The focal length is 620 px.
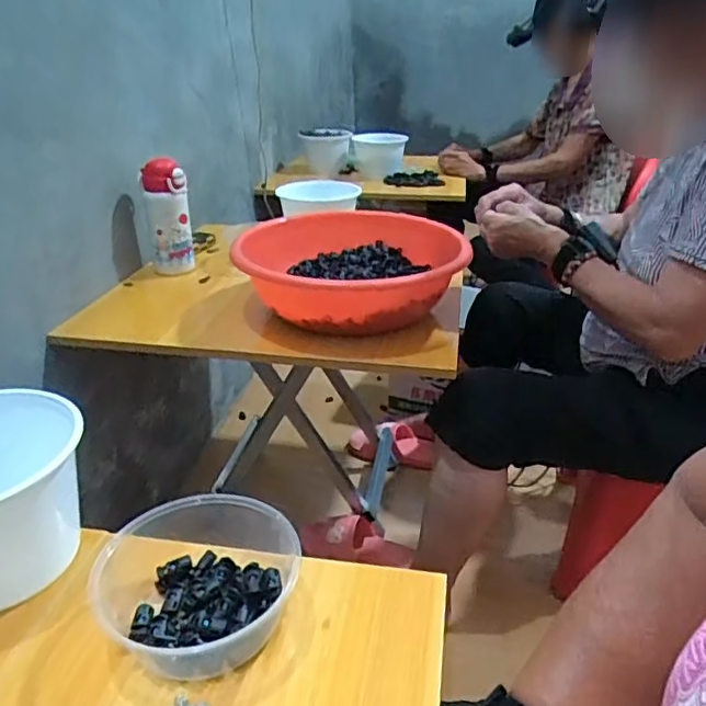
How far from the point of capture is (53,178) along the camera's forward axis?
3.343 feet

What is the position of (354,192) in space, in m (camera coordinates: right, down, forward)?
(0.003, -0.300, 1.159)

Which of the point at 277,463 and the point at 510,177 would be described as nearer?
the point at 277,463

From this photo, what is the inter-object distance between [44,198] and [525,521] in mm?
1090

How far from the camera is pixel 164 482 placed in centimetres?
137.4

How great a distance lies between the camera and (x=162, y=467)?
1373 millimetres

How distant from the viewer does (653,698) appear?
303 mm

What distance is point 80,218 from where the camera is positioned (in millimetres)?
1072

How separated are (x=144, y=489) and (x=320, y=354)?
65.8 cm

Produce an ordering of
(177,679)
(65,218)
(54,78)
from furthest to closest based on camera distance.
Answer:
(65,218) → (54,78) → (177,679)

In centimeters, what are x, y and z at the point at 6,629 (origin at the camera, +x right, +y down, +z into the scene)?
(-26.1, 20.8, 46.6)

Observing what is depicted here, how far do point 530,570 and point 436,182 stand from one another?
1073 millimetres

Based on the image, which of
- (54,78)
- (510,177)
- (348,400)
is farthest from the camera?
(510,177)

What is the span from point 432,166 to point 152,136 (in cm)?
90.2

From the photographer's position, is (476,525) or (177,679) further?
(476,525)

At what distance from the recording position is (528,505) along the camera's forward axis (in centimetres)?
131.3

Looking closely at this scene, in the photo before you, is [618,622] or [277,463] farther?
[277,463]

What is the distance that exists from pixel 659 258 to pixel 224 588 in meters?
0.696

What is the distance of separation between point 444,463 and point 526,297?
0.424 meters

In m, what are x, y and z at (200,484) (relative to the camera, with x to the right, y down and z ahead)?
(-0.377, 0.323, 1.528)

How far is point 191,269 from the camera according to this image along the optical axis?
1104 mm

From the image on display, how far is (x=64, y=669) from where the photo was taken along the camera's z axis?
438 mm

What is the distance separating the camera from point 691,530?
32.4 centimetres
